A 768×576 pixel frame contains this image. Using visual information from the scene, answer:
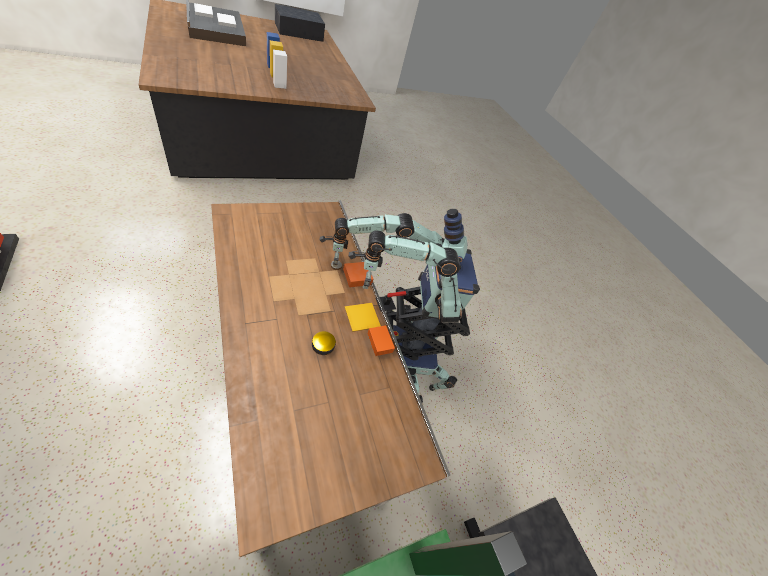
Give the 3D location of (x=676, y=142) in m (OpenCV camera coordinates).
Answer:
(4.433, -2.205, 5.208)

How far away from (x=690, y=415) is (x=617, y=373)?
0.667 metres

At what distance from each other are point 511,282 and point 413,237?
2.080m

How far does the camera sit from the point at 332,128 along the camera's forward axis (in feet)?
10.964

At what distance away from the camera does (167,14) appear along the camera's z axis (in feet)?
11.334

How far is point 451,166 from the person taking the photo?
15.502 feet

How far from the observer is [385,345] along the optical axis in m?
1.617

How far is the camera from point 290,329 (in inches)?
63.05

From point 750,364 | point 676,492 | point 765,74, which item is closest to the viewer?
point 676,492

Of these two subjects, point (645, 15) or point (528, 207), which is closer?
point (528, 207)

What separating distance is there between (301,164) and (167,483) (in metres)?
2.891

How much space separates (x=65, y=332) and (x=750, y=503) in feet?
16.283

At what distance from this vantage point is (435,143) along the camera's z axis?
5.043 m

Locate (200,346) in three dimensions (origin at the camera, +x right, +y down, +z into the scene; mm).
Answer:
(-1236, 394, 2315)

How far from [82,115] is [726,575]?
6.533 m

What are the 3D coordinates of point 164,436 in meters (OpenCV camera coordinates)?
(-1.241, 0.840, 1.943)

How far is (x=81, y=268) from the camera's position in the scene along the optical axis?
2.458 m

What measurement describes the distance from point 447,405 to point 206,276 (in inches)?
81.57

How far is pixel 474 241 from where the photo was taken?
12.423 feet

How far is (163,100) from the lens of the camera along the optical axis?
2708 millimetres

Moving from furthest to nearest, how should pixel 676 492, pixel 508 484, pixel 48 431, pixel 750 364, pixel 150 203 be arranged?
pixel 750 364, pixel 150 203, pixel 676 492, pixel 508 484, pixel 48 431

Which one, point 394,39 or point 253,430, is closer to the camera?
point 253,430

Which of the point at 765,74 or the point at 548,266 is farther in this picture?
the point at 765,74
